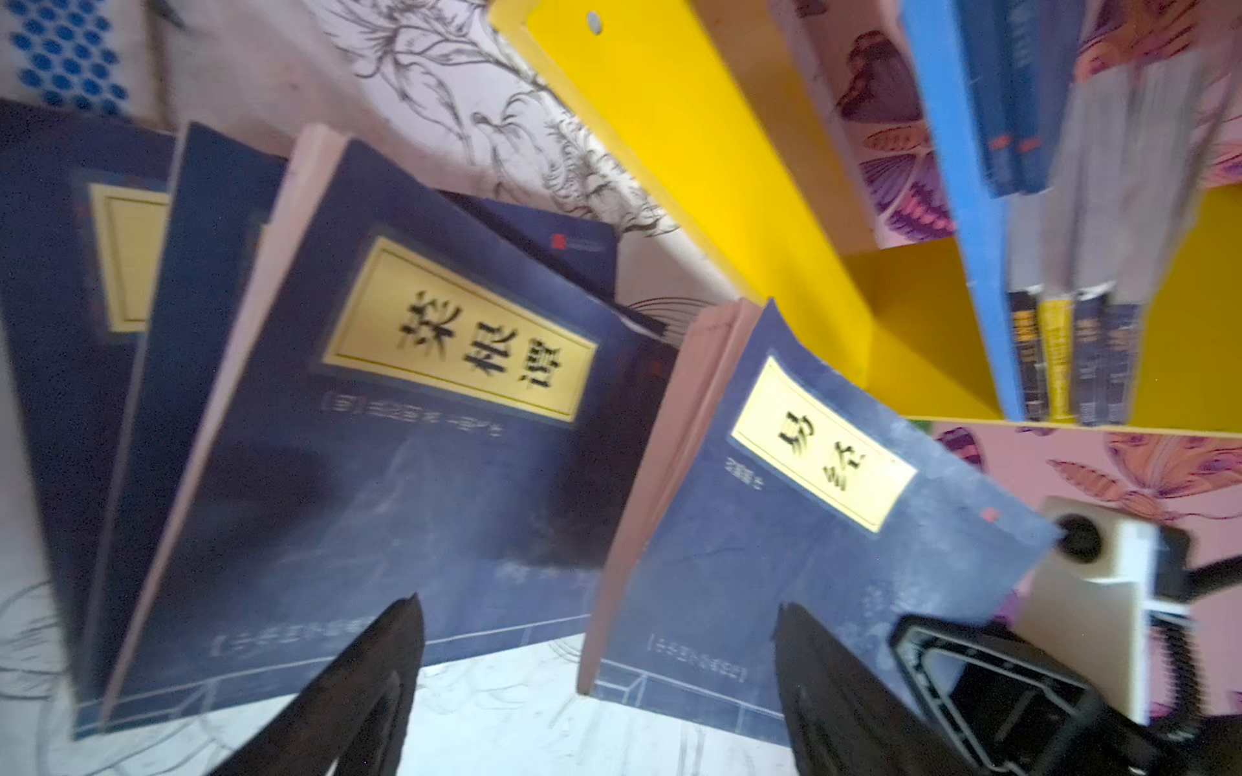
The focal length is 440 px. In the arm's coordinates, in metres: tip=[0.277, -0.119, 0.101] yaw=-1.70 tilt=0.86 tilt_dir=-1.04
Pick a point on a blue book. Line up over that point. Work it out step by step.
Blue book: at (84, 198)
Where the gripper would land: (453, 549)
Gap right in the image ≈ -0.081 m
Gap up in the image ≈ 0.087 m
Image right, in the arm's axes = (cos(yaw), sin(yaw)) = (cos(-1.70), sin(-1.70)) = (-0.129, -0.992)
Image up, in the arm's axes = (-sin(yaw), cos(yaw)) = (0.992, -0.129)
Move = gap right × image right + gap up × image up = -0.081 × (-0.129, -0.992) + 0.087 × (0.992, -0.129) = (0.097, 0.069) m
Target = tip + move = (0.277, -0.119) + (0.097, 0.069) = (0.374, -0.050) m
Distance to move = √(0.097² + 0.069²) = 0.119 m
Lined up already (within 0.02 m)? 0.119 ≥ 0.02, so no
